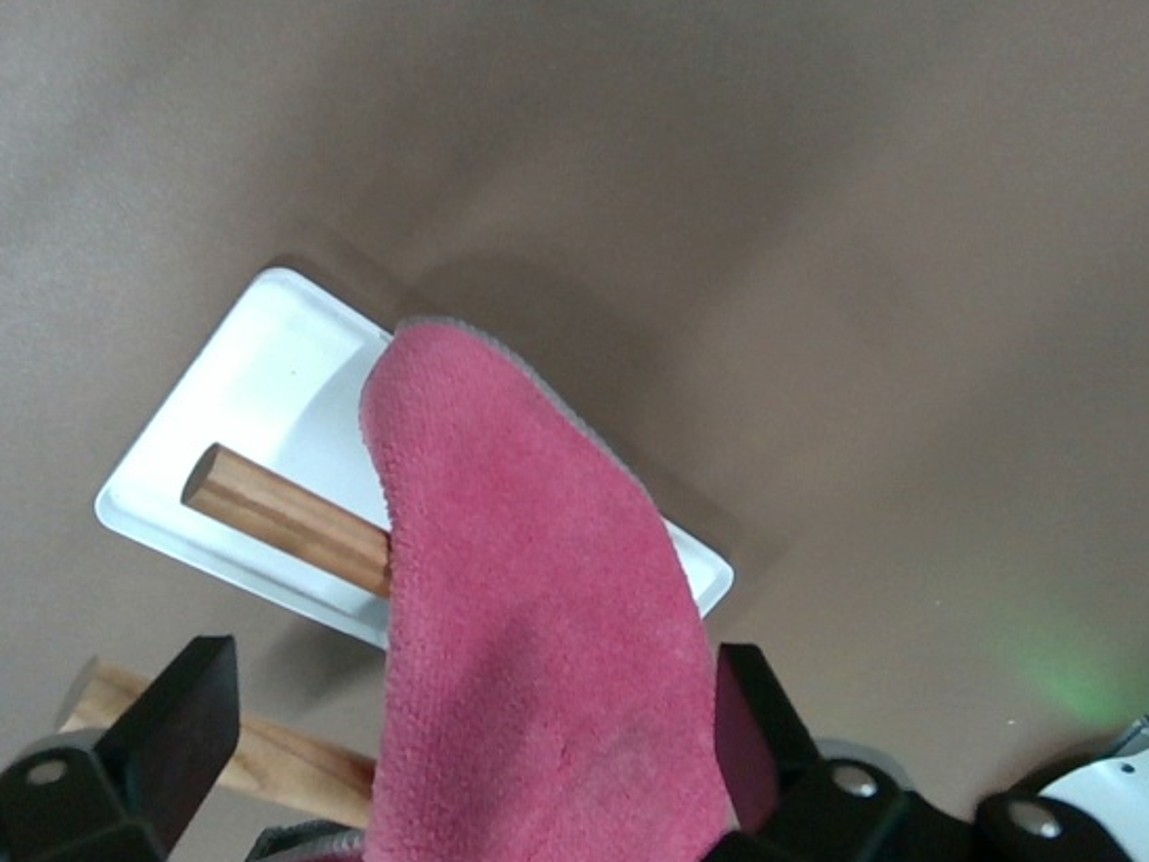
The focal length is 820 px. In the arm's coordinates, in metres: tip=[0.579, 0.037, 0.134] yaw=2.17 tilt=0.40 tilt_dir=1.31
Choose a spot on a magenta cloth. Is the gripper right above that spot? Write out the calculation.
Magenta cloth: at (548, 730)
Going straight down, the gripper lands at: (452, 608)
Error right in the image ≈ 0.019 m
Error up in the image ≈ -0.032 m
Image right, in the arm's axes = (cos(yaw), sin(yaw)) = (cos(2.17), sin(2.17)) = (-0.564, 0.826)
Image up, in the arm's axes = (-sin(yaw), cos(yaw)) = (-0.826, -0.564)
Move = error right × image right + error up × image up = 0.019 × (-0.564, 0.826) + (-0.032) × (-0.826, -0.564) = (0.016, 0.034) m
Goal = tip + move = (0.579, 0.037) + (0.016, 0.034) = (0.595, 0.071) m
Distance to move = √(0.016² + 0.034²) = 0.038 m
Lined up (within 0.02 m)? 0.038 ≥ 0.02, so no
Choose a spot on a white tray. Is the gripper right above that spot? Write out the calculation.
White tray: at (273, 384)
Going straight down, the gripper lands at: (452, 608)
Error right in the image ≈ -0.039 m
Error up in the image ≈ 0.018 m
Image right, in the arm's axes = (cos(yaw), sin(yaw)) = (cos(2.17), sin(2.17)) = (-0.564, 0.826)
Image up, in the arm's axes = (-sin(yaw), cos(yaw)) = (-0.826, -0.564)
Move = error right × image right + error up × image up = -0.039 × (-0.564, 0.826) + 0.018 × (-0.826, -0.564) = (0.007, -0.042) m
Goal = tip + move = (0.579, 0.037) + (0.007, -0.042) = (0.586, -0.005) m
Distance to move = √(0.007² + (-0.042)²) = 0.043 m
Lined up (within 0.02 m)? 0.043 ≥ 0.02, so no
